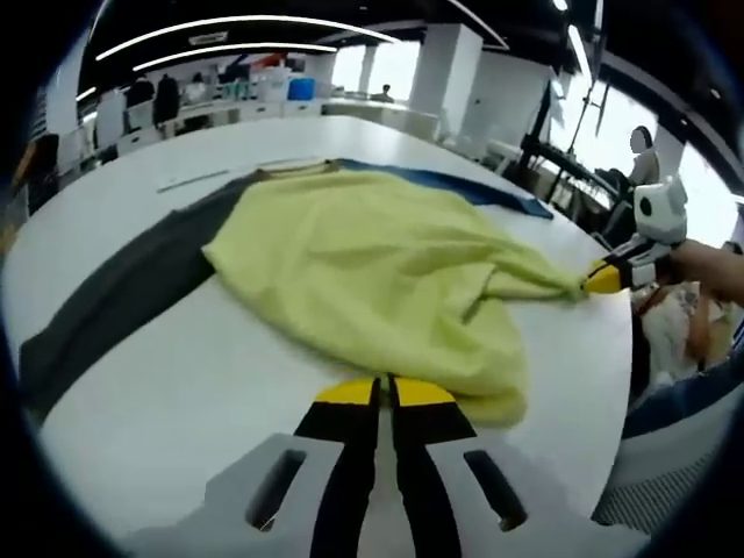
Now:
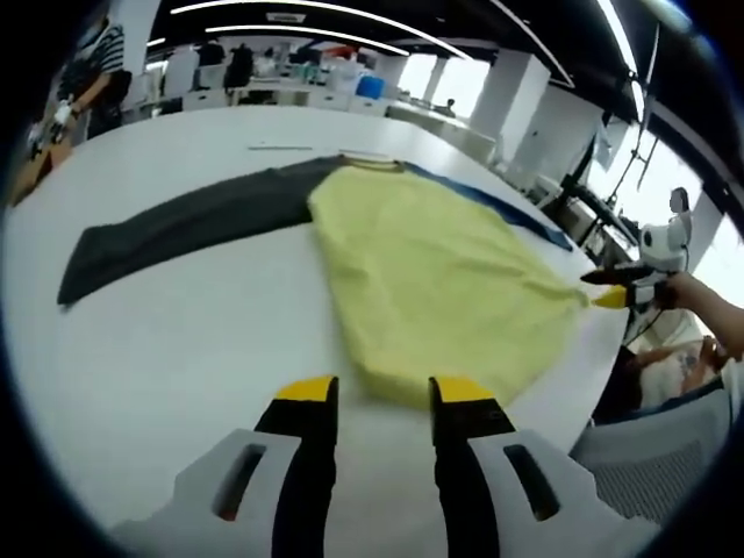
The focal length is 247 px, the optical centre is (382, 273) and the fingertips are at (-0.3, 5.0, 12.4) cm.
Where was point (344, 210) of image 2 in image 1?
[256, 238]
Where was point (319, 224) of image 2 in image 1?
[222, 270]
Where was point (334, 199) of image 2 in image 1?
[243, 227]
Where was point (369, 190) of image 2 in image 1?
[287, 203]
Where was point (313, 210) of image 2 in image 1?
[210, 257]
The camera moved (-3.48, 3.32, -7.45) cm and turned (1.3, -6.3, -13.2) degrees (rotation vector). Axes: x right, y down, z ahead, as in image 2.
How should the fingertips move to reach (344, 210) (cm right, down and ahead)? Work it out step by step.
Match in image 1: (256, 238)
Lens distortion: too large to triangulate
Depth ~ 26.0 cm
Right of the camera ~ -4.1 cm
Down from the camera ~ -6.8 cm
Offset = (right, down, depth) - fingertips = (-4.1, -6.8, 26.0) - (-0.3, 5.0, 12.4) = (-3.8, -11.8, 13.6) cm
Between the fingers? no
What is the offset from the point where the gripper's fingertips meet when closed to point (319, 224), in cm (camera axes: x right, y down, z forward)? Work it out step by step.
Match in image 1: (222, 270)
Lens distortion: too large to triangulate
Depth ~ 23.1 cm
Right of the camera ~ -6.1 cm
Down from the camera ~ -4.7 cm
Offset = (right, down, depth) - fingertips = (-6.1, -4.7, 23.1) - (-0.3, 5.0, 12.4) = (-5.8, -9.7, 10.7) cm
Between the fingers? no
